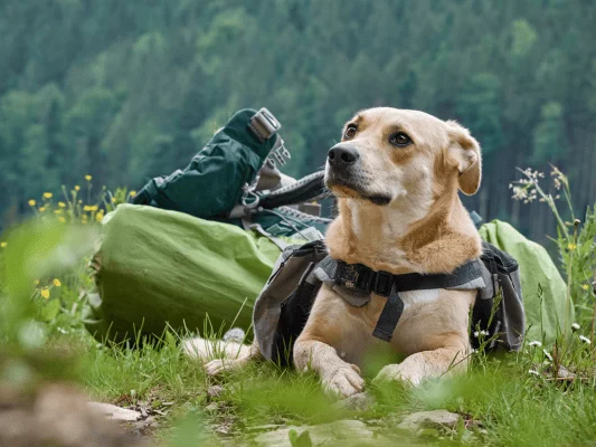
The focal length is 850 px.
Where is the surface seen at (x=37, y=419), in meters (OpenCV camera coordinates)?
(-0.22, 0.16, 0.70)

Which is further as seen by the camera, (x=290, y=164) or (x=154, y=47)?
(x=154, y=47)

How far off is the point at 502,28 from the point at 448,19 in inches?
181

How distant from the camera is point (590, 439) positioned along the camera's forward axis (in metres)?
2.12

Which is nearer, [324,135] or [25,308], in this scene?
[25,308]

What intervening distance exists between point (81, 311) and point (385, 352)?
3077 mm

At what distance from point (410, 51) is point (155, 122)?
19.2 meters

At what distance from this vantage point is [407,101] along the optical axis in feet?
188

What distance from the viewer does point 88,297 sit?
174 inches

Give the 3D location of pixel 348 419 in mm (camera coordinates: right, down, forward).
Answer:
(143, 556, 2413)

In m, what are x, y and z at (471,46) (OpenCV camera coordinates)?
(11.87, -12.14, 58.40)

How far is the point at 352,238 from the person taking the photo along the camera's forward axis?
330cm

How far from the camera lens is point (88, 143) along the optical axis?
62.9 meters

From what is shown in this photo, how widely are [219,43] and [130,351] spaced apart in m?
67.3

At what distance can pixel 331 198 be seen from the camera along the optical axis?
499cm

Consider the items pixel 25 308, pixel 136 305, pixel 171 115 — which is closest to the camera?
pixel 25 308

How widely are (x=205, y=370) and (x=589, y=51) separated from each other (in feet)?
175

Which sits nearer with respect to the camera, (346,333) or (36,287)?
(36,287)

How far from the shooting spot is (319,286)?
11.3ft

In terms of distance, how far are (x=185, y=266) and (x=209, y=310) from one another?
0.24 meters

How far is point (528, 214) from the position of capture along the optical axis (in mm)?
42741

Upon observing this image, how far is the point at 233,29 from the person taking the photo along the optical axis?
68589 millimetres

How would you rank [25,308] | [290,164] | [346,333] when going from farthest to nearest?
[290,164] > [346,333] > [25,308]
